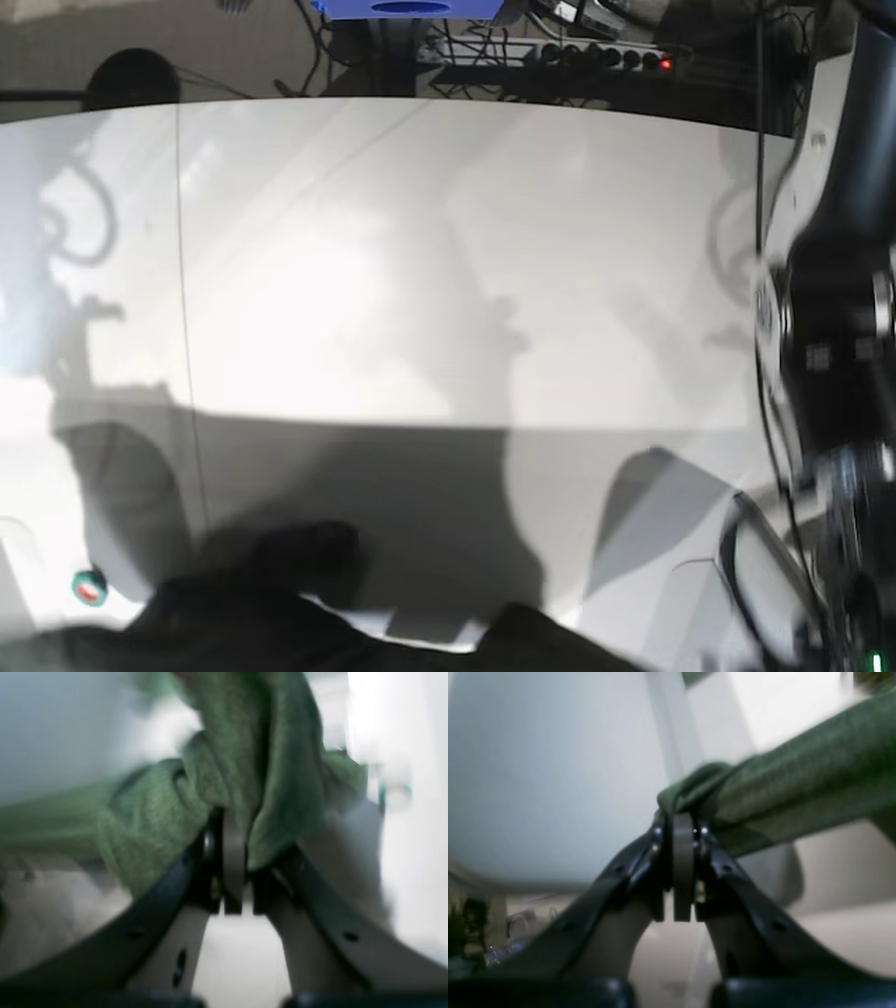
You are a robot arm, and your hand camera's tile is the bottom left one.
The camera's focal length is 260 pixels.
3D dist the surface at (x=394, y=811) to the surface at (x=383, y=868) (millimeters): 102
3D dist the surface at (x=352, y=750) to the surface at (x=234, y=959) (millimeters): 454
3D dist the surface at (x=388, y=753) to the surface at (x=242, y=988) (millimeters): 502
